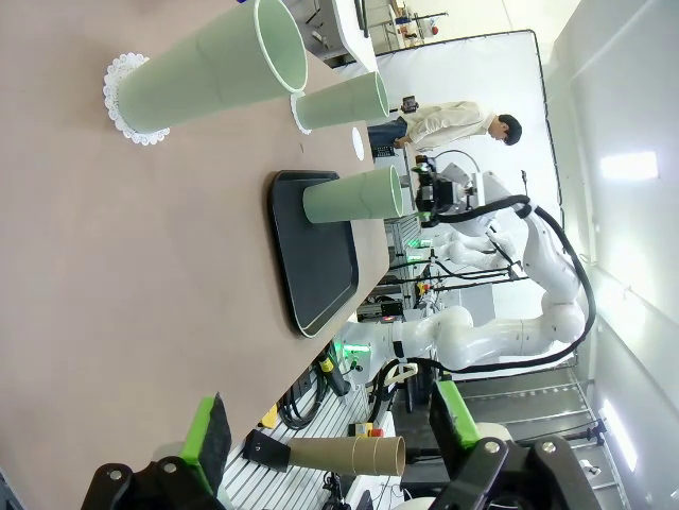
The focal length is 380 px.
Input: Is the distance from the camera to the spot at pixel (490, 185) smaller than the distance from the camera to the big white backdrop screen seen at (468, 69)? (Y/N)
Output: Y
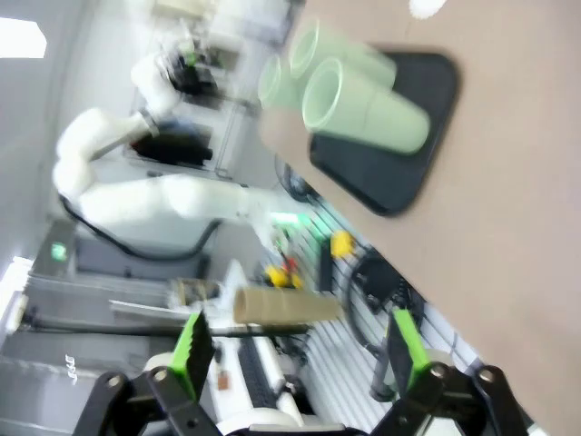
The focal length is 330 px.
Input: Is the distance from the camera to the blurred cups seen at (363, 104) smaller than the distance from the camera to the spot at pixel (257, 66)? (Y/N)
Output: Y
